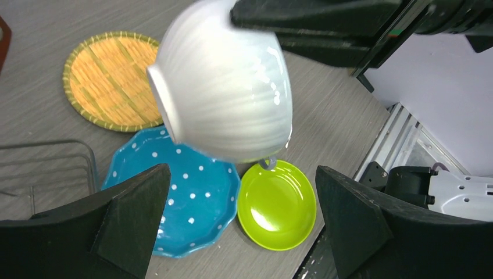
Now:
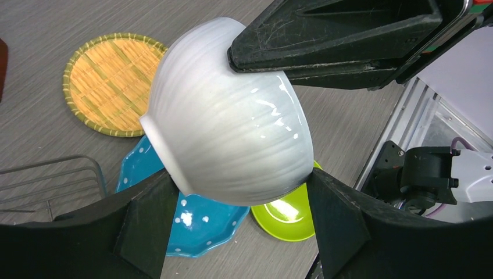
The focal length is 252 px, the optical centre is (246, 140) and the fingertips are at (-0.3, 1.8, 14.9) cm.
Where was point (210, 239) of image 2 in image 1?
[193, 241]
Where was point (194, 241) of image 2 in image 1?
[177, 242]
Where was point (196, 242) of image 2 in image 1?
[180, 242]
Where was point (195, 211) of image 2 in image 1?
[181, 212]
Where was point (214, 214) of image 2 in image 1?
[200, 216]
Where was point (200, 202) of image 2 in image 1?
[187, 202]
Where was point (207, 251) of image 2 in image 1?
[189, 253]
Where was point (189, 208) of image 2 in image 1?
[176, 208]
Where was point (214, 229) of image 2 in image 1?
[199, 231]
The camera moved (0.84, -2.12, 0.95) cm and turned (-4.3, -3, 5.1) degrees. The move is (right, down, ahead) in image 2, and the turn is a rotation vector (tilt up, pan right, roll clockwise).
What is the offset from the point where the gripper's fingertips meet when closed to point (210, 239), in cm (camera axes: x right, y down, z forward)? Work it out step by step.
Same point in image 1: (193, 241)
Lens distortion: small
Without the rotation = (193, 241) rotated by (4.3, 3, -5.1) degrees = (216, 222)
Disparity in y = 222 − 239 = -17 px
Pixels from centre = 222 − 140 = 82 px
Depth = (focal length × move down − pixels from centre × move ahead) ÷ disparity = (252 × (-2.12) − 82 × 0.95) ÷ (-17) = (-534.24 − 77.9) ÷ (-17) = -612.14 ÷ (-17) = 36.0 cm
Right of the camera ≈ -5.2 cm
Down from the camera ≈ 14.3 cm
Offset = (right, down, depth) − fingertips = (-5.2, 14.3, 36.0) − (-0.3, 1.8, 14.9) = (-4.9, 12.5, 21.1) cm
Between the fingers? no
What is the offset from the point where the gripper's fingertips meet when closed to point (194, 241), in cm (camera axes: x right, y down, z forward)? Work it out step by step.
Same point in image 1: (177, 242)
Lens distortion: small
Without the rotation = (177, 242) rotated by (4.3, 3, -5.1) degrees = (201, 224)
Disparity in y = 224 − 241 = -17 px
Pixels from centre = 224 − 140 = 84 px
Depth = (focal length × move down − pixels from centre × move ahead) ÷ disparity = (252 × (-2.12) − 84 × 0.95) ÷ (-17) = (-534.24 − 79.8) ÷ (-17) = -614.04 ÷ (-17) = 36.1 cm
Right of the camera = (x − centre x) × depth ÷ focal length = (194 − 246) × 36.1 ÷ 252 = -7.4 cm
Down from the camera = (y − centre y) × depth ÷ focal length = (241 − 140) × 36.1 ÷ 252 = 14.5 cm
Offset = (right, down, depth) − fingertips = (-7.4, 14.5, 36.1) − (-0.3, 1.8, 14.9) = (-7.1, 12.7, 21.2) cm
Between the fingers? no
